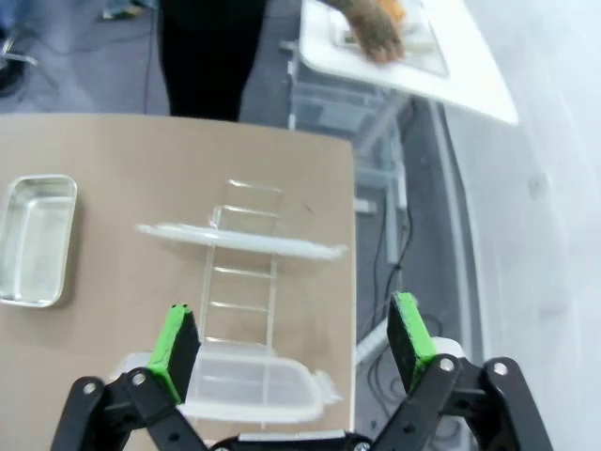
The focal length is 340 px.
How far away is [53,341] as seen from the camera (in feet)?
1.220

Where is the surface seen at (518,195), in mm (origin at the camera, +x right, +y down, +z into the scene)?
(964, -160, 1290)

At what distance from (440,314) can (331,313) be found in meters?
1.239

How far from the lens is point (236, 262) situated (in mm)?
466

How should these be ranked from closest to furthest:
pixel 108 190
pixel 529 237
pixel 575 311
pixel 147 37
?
pixel 108 190
pixel 575 311
pixel 529 237
pixel 147 37

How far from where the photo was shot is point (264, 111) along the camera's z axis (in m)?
1.640

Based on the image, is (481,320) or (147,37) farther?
(147,37)

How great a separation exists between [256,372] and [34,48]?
7.572ft

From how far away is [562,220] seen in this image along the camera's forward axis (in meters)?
1.030

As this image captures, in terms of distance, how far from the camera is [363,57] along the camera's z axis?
0.670 meters

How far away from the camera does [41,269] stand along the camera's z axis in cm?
39.8

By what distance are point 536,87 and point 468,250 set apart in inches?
34.57

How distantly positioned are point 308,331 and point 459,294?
4.471 ft

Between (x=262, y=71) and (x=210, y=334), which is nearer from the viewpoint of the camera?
(x=210, y=334)

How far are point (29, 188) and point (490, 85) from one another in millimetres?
1048

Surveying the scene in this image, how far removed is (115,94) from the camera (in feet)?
4.705

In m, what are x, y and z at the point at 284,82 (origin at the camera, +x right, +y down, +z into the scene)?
(-0.086, -0.810, 1.732)

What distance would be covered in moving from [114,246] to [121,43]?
1.720m

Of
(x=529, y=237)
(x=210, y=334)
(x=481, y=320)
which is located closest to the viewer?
(x=210, y=334)

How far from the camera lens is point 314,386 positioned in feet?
1.110

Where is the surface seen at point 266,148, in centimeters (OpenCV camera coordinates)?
(-5.4, -13.3, 53.7)

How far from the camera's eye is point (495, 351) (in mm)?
1331
